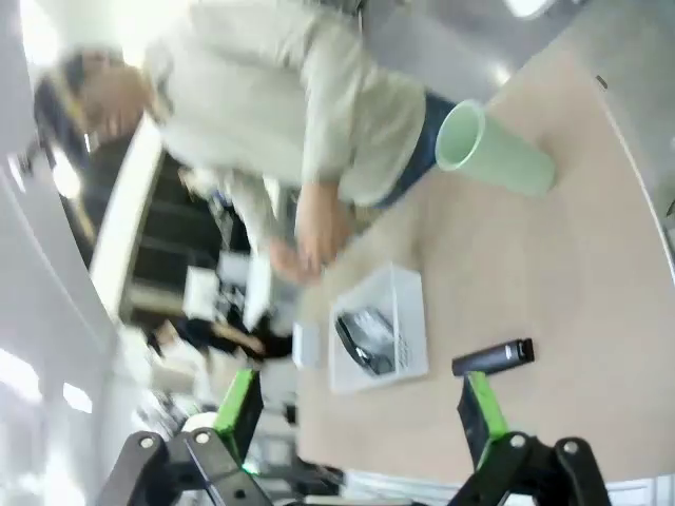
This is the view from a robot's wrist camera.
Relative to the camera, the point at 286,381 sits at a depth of 4.034 m.
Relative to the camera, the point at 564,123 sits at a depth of 0.449 m.
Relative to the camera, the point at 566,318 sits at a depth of 0.409 m.
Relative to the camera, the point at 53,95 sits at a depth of 0.554 m.
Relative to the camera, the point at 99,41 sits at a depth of 4.036 m.
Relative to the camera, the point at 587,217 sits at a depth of 0.402 m.
